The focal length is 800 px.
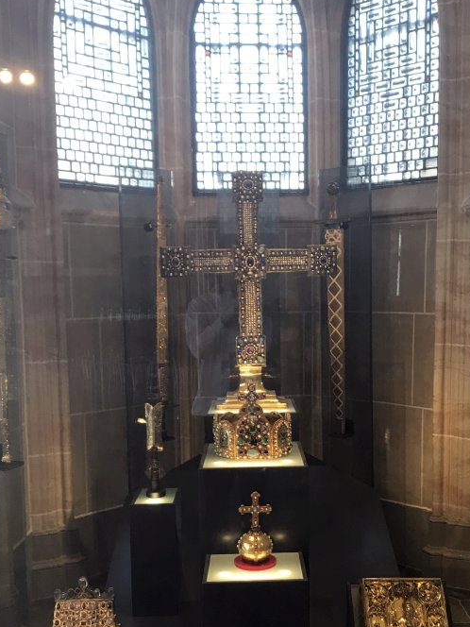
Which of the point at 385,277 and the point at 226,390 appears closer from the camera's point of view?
the point at 226,390

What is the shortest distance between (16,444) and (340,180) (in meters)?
2.85

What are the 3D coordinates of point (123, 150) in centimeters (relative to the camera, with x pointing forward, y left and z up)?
(605, 82, 119)

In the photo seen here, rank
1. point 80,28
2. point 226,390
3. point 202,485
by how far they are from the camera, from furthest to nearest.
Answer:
point 80,28, point 226,390, point 202,485

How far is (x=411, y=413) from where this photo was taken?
5681 millimetres

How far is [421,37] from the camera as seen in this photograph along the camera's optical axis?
5756 millimetres

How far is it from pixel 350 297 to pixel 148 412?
1.86 m

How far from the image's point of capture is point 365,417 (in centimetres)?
556

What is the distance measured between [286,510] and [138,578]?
909mm

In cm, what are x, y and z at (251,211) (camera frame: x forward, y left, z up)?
(463, -10, 58)

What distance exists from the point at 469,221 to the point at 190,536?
9.26ft

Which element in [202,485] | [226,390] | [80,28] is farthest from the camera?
[80,28]

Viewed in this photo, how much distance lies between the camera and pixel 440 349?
5426mm

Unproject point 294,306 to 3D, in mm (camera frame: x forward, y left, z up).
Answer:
(5364, -404, 46)

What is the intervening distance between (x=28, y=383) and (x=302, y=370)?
1.81 metres

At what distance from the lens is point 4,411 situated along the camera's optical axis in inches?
154

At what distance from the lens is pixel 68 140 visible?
5765 millimetres

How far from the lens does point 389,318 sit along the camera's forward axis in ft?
19.1

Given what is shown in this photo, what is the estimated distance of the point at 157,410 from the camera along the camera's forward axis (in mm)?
4155

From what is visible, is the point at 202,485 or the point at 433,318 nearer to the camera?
the point at 202,485

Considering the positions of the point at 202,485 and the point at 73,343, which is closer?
the point at 202,485

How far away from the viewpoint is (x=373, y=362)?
593 centimetres

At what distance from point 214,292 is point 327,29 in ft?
7.95
